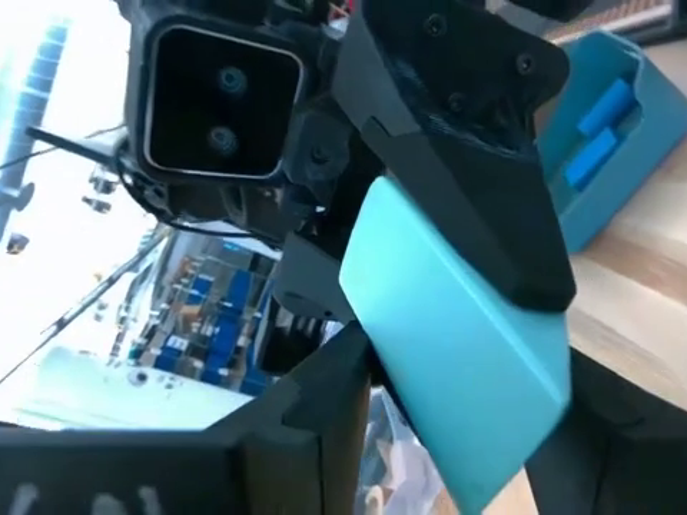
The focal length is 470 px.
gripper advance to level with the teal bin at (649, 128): 12.1in.
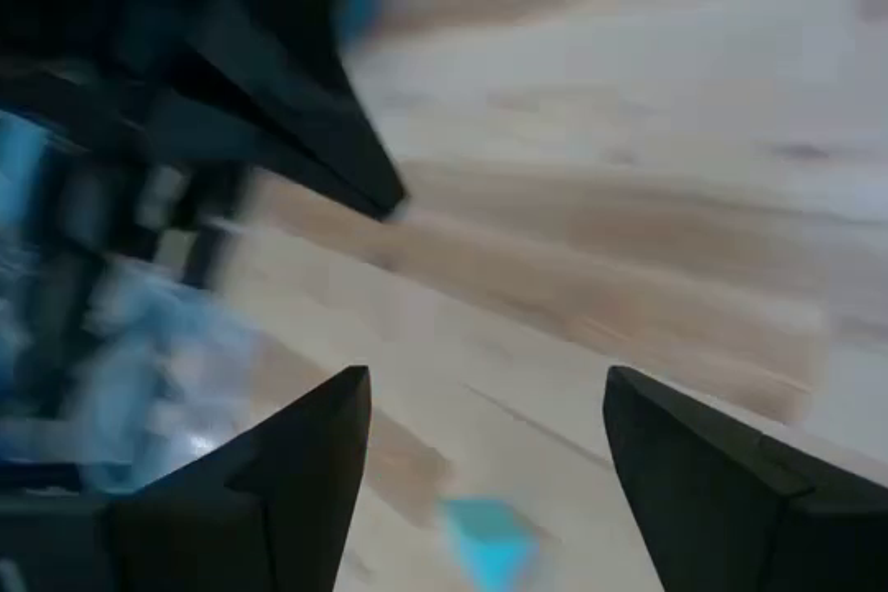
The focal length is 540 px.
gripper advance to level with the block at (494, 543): 4.5in.
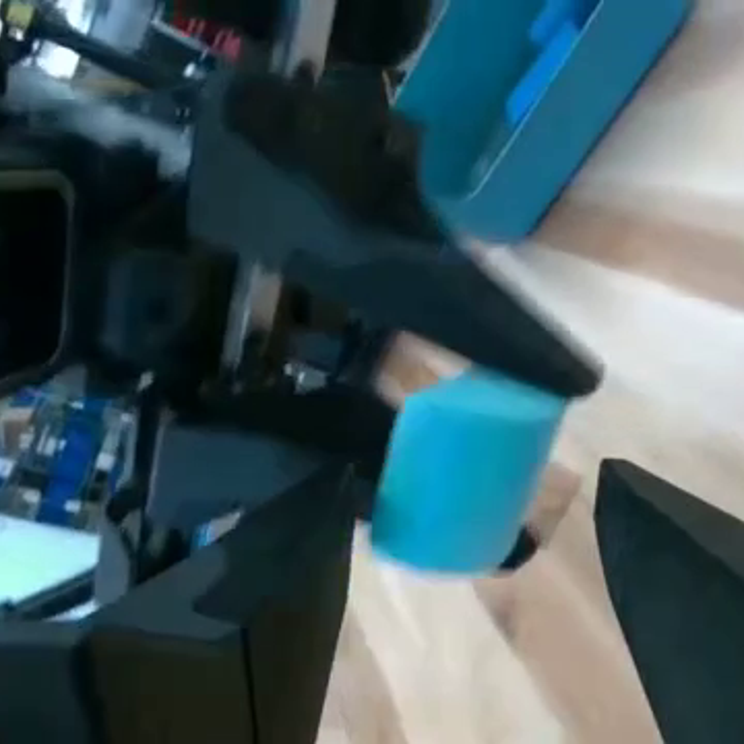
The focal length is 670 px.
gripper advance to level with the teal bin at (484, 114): 16.1in.
